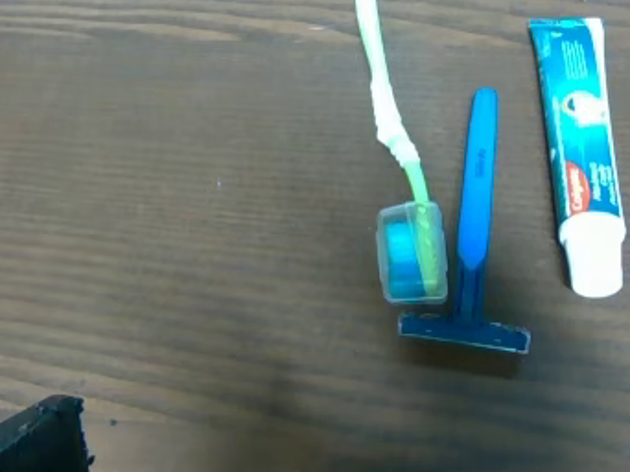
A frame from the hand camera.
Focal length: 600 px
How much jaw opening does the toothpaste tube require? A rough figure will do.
0.02 metres
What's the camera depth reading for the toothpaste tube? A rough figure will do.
0.26 metres
